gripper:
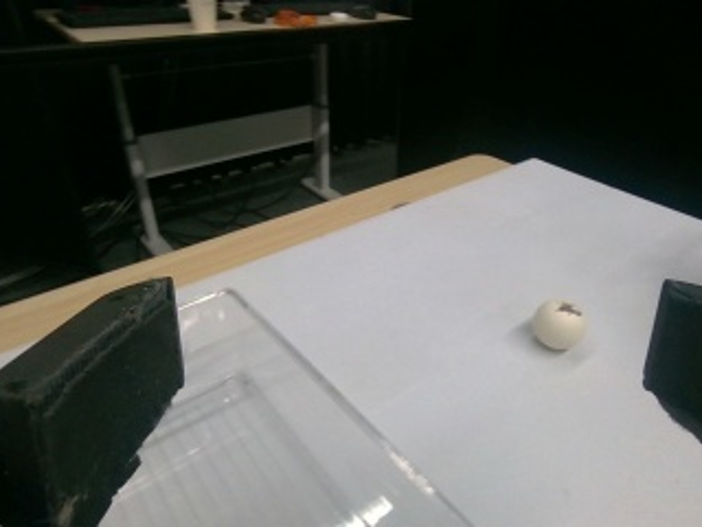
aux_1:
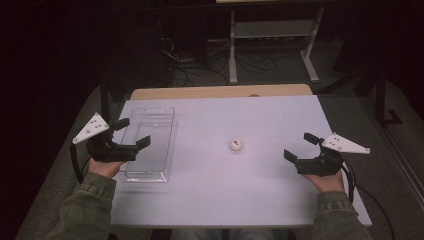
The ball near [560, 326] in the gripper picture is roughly 41mm across.
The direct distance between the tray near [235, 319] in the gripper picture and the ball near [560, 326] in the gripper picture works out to 241mm.
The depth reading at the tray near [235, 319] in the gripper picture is 326mm.
